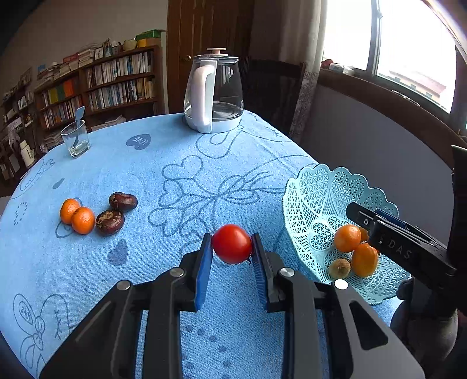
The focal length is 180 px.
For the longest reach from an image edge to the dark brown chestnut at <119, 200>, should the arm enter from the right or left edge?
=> Right.
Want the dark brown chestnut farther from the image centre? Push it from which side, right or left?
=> Right.
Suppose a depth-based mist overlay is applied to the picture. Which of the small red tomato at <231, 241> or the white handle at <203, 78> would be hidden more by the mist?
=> The white handle.
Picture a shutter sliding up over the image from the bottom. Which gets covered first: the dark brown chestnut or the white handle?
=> The dark brown chestnut.
